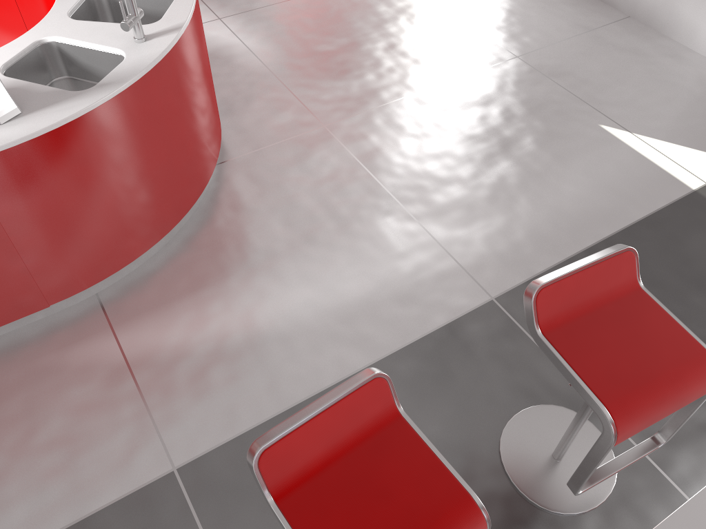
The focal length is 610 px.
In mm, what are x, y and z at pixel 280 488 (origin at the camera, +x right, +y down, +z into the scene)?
(-168, 518, 1413)

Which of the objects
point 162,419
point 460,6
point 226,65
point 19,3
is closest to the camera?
point 162,419

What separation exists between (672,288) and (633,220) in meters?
0.44

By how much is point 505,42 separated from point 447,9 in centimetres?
59

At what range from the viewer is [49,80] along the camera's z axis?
2585 mm

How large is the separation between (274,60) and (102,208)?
79.1 inches

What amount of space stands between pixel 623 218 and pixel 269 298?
5.98ft

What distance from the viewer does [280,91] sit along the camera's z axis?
3.80 m

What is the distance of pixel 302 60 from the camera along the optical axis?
4051 mm

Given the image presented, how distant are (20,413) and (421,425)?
1538 millimetres

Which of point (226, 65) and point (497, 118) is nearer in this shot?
point (497, 118)

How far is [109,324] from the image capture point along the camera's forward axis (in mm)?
2624

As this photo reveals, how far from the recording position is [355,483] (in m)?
1.43

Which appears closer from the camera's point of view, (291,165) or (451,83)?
(291,165)

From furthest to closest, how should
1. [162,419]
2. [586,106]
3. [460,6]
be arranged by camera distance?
[460,6] → [586,106] → [162,419]

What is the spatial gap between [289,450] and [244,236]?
1713mm

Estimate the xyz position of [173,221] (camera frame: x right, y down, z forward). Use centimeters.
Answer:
(-84, -20, 286)

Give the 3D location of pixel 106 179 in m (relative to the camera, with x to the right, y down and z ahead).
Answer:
(-0.97, -0.33, 2.40)

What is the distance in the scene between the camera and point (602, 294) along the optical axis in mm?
1793

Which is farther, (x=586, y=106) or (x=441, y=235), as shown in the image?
(x=586, y=106)

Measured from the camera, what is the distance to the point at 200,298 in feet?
8.94

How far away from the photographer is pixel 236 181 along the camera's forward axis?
3.25m

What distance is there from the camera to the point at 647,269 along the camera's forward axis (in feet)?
9.42
